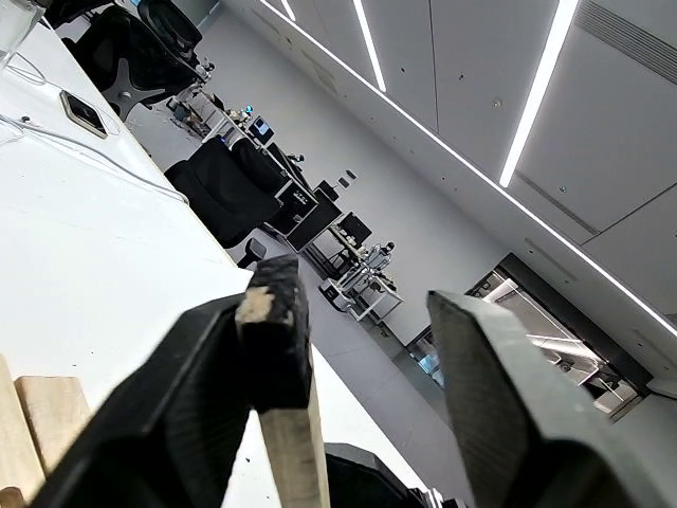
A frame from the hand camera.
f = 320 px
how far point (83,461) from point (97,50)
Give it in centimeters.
Approximately 180.7 cm.

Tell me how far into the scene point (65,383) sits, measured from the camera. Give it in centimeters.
It's about 22.2 cm away.

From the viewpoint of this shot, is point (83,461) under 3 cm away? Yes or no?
No.

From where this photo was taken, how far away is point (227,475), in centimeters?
Maybe 6.8 cm.

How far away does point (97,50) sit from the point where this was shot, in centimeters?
The camera is 126.7 cm from point (97,50).

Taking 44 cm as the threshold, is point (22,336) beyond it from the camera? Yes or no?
No.

